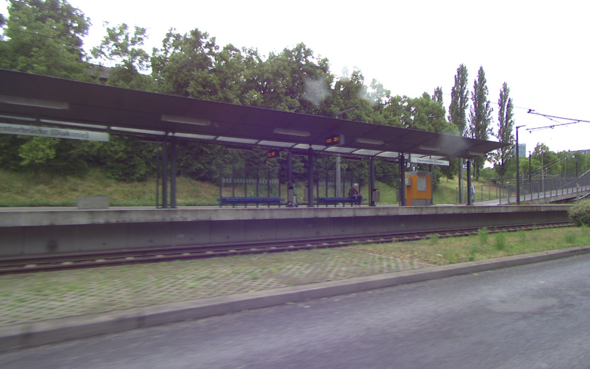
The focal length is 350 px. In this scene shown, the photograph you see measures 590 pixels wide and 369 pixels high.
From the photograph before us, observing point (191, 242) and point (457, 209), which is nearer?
point (191, 242)

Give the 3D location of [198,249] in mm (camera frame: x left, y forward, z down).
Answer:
(2637, 9478, 1706)

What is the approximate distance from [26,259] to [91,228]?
1925mm

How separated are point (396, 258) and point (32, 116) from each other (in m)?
11.1

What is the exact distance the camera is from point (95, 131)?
11.7 metres

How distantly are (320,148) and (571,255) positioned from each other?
11.6m

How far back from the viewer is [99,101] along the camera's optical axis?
33.1ft

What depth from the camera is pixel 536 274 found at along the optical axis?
6.56 meters

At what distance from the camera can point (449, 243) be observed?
9.40m

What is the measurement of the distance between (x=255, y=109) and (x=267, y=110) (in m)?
0.46

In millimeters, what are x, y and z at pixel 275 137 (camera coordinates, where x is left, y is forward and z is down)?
(836, 14551, -1892)

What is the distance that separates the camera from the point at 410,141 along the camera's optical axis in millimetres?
17836

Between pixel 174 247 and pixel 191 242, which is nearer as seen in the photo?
pixel 174 247

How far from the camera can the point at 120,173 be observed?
1195 inches

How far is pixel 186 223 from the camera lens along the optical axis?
10.7 meters

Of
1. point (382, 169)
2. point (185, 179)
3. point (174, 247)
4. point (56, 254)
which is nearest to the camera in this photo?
point (56, 254)

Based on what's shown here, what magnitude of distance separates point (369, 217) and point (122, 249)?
965 centimetres

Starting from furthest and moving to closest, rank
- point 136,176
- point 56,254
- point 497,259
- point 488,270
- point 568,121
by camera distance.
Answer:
point 136,176, point 568,121, point 56,254, point 497,259, point 488,270

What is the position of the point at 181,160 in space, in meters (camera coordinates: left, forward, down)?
(10.98, 33.64, -2.27)

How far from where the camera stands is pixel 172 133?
523 inches

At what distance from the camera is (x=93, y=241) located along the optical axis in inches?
371

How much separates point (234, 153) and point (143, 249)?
2838cm

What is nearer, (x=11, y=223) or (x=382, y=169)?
(x=11, y=223)
